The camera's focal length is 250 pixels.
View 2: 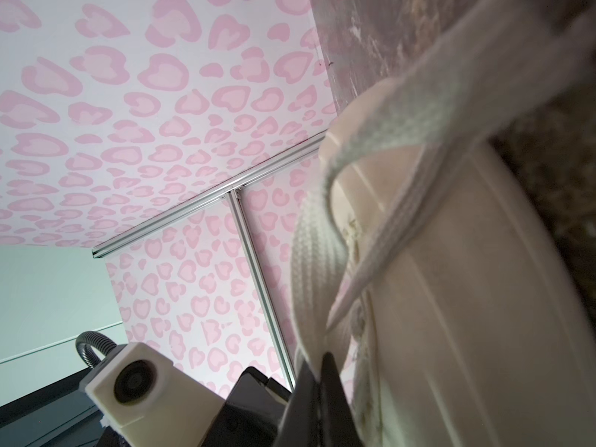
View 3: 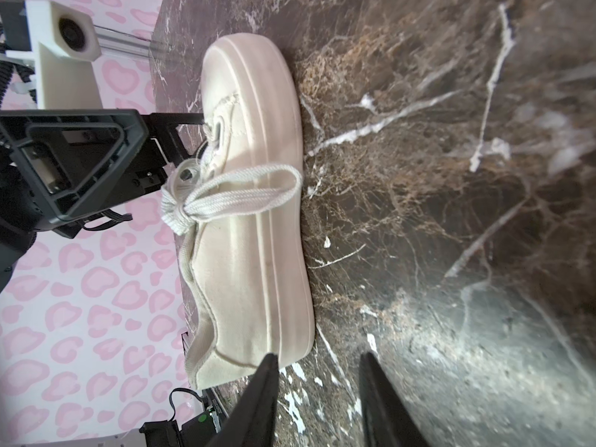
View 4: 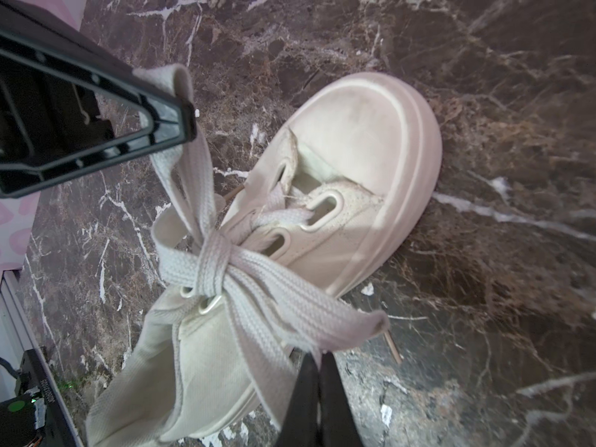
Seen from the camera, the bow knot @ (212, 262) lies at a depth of 4.4 inches.
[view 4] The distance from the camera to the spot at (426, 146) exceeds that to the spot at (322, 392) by 1.6 inches.
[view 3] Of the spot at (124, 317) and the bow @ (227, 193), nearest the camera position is the bow @ (227, 193).
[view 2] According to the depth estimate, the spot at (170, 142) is 22.6 inches from the camera.
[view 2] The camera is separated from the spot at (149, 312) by 36.1 inches.
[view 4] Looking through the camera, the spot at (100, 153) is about 4.5 inches away.
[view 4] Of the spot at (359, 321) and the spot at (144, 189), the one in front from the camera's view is the spot at (359, 321).
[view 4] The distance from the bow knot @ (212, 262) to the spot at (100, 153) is 2.6 inches.
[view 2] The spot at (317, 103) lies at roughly 23.7 inches from the camera.
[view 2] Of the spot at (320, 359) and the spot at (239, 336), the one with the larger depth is the spot at (239, 336).
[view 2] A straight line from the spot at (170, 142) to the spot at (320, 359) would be 23.7 inches long.
